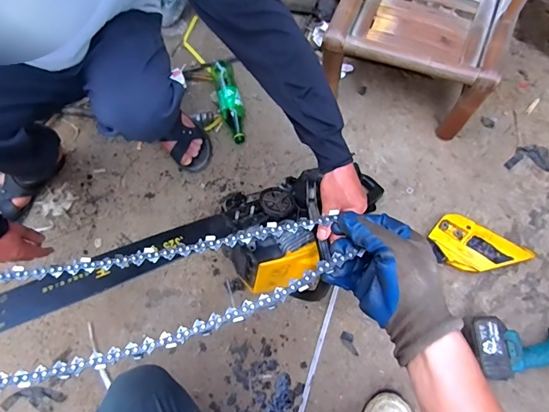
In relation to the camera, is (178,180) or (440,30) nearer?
(440,30)

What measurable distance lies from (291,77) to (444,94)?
59.0 centimetres

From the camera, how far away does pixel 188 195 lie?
0.973 metres

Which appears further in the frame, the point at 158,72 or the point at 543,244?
the point at 543,244

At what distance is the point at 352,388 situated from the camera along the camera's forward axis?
79.0 cm

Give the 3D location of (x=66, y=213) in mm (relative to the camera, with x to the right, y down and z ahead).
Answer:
(-529, 18, 952)

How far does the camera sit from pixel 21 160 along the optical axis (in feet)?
2.447

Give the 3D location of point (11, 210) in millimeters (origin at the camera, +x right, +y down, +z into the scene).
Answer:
(-659, 11, 926)

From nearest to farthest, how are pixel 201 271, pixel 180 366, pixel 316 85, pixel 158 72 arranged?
1. pixel 316 85
2. pixel 158 72
3. pixel 180 366
4. pixel 201 271

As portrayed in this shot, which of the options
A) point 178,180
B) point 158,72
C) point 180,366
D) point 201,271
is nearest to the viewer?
point 158,72

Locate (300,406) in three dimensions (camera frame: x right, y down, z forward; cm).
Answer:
(5.1, 40.2, 77.7)

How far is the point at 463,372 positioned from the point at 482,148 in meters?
0.781

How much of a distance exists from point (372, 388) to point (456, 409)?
0.516 meters

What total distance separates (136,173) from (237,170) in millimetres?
269

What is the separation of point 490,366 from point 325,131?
529 millimetres

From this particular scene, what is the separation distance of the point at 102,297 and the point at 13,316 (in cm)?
32.2

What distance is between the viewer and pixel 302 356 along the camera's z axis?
81.9cm

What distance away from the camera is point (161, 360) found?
80.7 cm

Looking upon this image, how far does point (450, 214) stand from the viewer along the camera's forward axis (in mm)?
899

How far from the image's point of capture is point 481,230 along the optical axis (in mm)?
865

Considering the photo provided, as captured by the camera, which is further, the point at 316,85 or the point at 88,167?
the point at 88,167

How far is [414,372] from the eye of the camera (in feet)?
1.136

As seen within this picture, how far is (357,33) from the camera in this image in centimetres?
85.0
